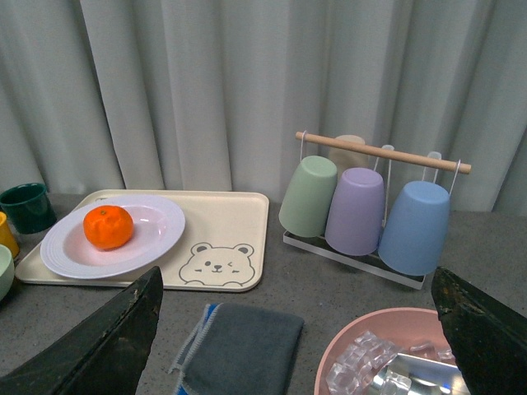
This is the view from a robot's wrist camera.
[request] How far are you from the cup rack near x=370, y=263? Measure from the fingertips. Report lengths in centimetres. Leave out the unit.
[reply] 43.2
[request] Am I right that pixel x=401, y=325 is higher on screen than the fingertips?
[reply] no
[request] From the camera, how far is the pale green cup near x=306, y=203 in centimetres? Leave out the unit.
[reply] 47.2
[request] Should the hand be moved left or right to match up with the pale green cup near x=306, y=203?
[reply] right
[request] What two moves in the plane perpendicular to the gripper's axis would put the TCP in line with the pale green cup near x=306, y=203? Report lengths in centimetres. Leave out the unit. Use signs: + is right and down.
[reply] [5.2, 16.9]
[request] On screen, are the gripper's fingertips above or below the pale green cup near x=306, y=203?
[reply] below
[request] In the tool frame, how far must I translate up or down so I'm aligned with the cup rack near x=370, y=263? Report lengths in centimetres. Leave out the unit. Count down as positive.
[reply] 26.2
